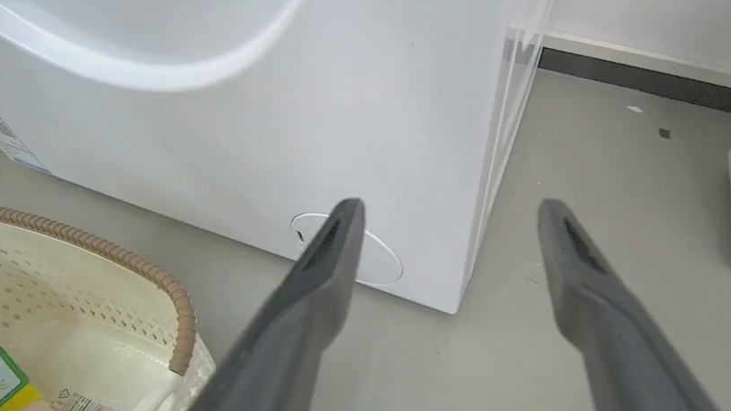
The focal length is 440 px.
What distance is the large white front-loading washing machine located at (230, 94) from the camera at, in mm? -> approximately 312 millimetres
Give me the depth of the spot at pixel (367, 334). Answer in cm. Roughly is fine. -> approximately 46 centimetres
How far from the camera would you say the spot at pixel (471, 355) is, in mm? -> approximately 440 millimetres
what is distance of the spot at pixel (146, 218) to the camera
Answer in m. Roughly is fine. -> approximately 0.59 metres
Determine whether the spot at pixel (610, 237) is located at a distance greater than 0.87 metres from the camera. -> no
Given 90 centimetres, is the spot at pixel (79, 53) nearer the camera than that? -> yes
